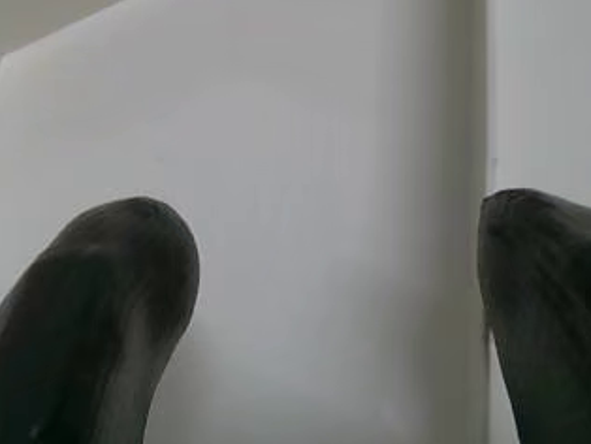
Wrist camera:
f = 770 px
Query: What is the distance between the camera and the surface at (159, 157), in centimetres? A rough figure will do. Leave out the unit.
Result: 15
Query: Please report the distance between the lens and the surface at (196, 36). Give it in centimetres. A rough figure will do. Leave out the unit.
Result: 17
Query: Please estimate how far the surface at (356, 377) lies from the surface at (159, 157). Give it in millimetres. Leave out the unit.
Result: 61
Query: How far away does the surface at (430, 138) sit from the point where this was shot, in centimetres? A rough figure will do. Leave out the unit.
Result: 14
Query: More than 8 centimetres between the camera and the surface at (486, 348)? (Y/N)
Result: Y
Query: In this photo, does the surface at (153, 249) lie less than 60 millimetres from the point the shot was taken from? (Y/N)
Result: N
